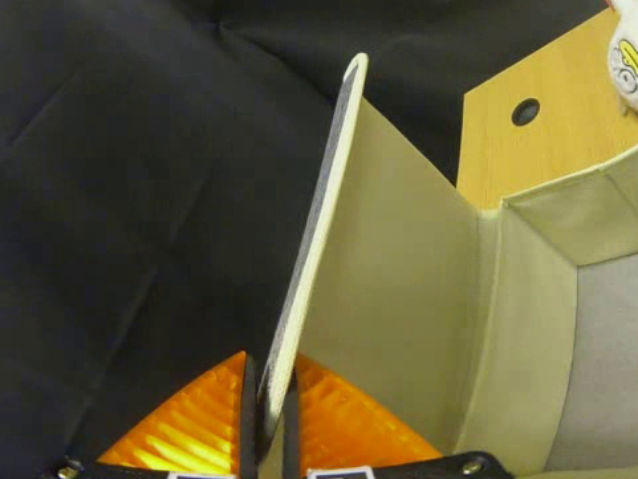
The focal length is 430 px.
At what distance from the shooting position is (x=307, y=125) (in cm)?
95.1

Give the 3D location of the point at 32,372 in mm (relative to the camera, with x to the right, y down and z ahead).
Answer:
(-473, 282, 598)

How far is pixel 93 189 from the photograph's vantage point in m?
0.706

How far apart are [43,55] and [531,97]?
92.2 cm

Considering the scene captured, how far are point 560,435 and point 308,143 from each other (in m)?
0.817

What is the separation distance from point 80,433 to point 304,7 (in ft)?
3.431

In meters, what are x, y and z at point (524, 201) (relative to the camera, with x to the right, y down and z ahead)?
(0.171, -0.031, 0.331)

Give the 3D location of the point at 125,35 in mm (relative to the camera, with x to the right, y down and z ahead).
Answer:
(-403, -488, 755)

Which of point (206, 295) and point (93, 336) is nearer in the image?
point (93, 336)

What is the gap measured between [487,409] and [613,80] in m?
0.435

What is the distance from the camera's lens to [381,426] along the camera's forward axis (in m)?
0.104

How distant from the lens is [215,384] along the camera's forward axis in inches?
4.87

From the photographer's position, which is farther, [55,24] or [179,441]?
[55,24]

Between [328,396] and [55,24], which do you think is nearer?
[328,396]

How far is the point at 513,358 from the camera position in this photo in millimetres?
299

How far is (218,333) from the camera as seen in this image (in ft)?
2.616

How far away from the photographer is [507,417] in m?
0.281

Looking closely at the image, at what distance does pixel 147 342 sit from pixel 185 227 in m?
0.259

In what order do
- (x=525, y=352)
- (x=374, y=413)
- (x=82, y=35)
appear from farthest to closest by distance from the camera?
(x=82, y=35) → (x=525, y=352) → (x=374, y=413)

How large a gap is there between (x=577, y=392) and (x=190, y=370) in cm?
64.7

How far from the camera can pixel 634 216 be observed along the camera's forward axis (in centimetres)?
30.0

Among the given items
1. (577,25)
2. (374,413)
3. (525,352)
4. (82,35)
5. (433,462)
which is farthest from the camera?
(82,35)

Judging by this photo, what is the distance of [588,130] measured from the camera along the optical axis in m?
0.494
